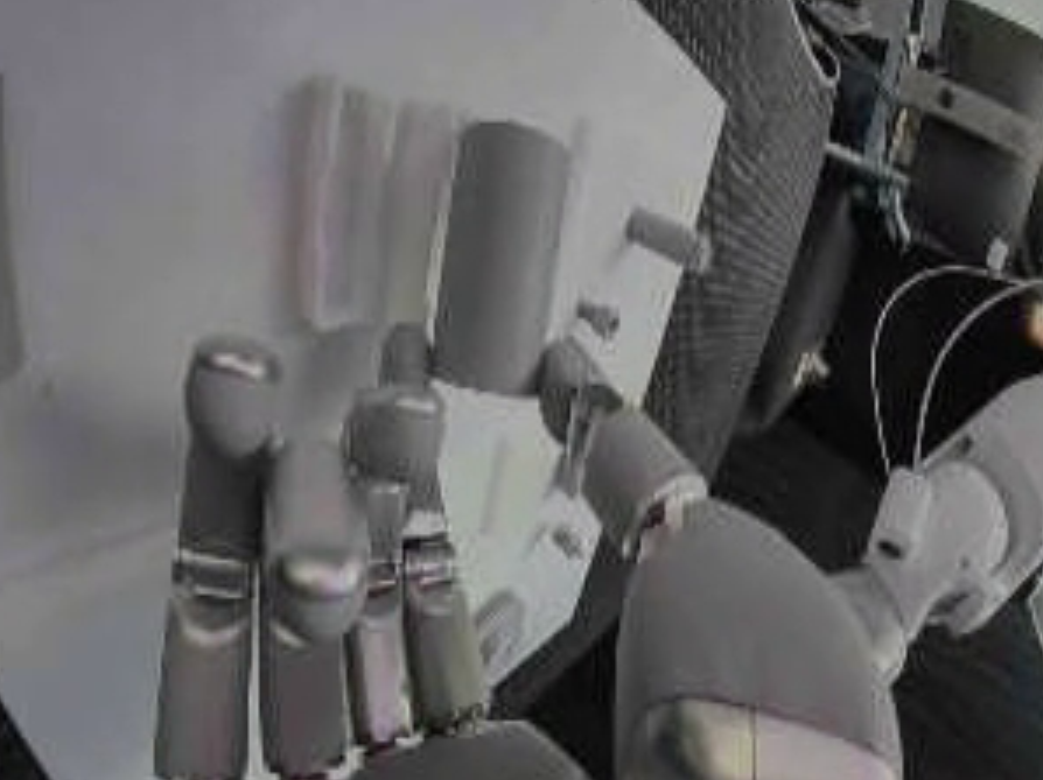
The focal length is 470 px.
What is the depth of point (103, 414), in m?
0.10
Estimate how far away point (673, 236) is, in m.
0.20
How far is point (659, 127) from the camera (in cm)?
21.5
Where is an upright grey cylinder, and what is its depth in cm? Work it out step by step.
Position in the image: (495, 246)
Endpoints: (447, 249), (558, 265)
Size in pixels = sqrt((558 - 447)^2 + (265 - 249)^2) = 112 px
Physical size: about 3.0 cm
Distance = focal length * physical size / size in pixels = 470 * 3.0 / 112 = 12.6 cm
